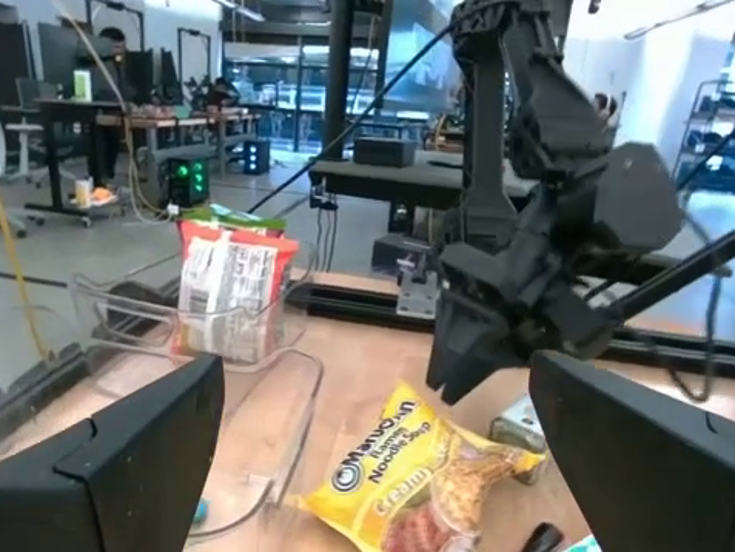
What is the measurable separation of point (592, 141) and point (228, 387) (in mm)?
388

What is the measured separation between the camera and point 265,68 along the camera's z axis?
4878mm

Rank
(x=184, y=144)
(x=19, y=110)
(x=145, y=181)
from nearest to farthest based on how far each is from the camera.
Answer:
(x=19, y=110) < (x=145, y=181) < (x=184, y=144)

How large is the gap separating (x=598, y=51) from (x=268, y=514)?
15.673 ft

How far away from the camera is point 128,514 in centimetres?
6.5

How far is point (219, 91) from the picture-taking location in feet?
16.136

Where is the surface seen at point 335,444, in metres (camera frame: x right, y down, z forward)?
(-0.028, 0.140, 0.412)

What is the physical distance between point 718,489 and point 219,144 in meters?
5.530

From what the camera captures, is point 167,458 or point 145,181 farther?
point 145,181

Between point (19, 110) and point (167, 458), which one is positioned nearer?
point (167, 458)

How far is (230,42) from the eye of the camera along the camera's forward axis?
190.73 inches

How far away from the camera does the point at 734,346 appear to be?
64.3 centimetres

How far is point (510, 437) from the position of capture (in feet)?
1.287

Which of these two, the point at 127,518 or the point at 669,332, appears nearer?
the point at 127,518

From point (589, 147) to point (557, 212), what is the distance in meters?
0.071

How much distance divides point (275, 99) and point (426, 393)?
16.217 ft

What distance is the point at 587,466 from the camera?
90mm

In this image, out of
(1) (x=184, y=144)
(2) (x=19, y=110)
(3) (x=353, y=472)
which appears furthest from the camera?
(1) (x=184, y=144)

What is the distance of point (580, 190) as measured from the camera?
373mm

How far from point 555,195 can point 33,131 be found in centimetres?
437.6

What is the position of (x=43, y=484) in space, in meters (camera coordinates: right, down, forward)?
(-0.037, 0.024, 0.053)

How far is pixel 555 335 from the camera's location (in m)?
0.401

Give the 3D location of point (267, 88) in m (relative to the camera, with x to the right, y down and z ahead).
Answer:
(-1.011, -1.874, 4.936)
